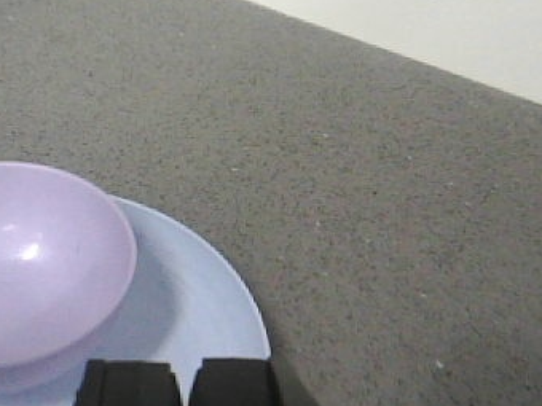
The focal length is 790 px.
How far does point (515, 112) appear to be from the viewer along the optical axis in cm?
63.3

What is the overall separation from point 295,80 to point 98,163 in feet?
0.610

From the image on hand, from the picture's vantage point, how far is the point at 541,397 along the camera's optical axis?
42.9cm

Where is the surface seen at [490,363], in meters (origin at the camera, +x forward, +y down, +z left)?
(0.440, 0.086, -0.116)

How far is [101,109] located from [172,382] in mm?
467

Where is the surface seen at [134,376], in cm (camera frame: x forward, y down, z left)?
(10.4, 2.3, 1.8)

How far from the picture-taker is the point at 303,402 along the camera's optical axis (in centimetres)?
10.2

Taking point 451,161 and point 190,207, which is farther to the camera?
point 451,161

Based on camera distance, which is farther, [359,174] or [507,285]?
[359,174]

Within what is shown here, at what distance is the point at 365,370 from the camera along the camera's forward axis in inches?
16.54

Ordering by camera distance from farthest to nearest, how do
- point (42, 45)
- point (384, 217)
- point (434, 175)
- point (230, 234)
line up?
point (42, 45) → point (434, 175) → point (384, 217) → point (230, 234)

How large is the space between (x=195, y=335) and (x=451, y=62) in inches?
14.16

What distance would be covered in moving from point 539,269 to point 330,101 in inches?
7.67

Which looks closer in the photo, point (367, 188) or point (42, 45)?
point (367, 188)

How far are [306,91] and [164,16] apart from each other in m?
0.145

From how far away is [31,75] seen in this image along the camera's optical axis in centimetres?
56.7

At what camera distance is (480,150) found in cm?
58.7

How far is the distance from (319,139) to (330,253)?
0.377 feet

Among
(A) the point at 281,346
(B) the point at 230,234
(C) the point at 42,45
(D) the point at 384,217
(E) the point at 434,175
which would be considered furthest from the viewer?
(C) the point at 42,45

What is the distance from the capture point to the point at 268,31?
66.7cm

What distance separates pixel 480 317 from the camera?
46.4 cm

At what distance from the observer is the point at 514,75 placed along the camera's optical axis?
64.1 centimetres

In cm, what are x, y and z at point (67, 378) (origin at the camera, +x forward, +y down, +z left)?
(37.3, 8.5, 9.8)
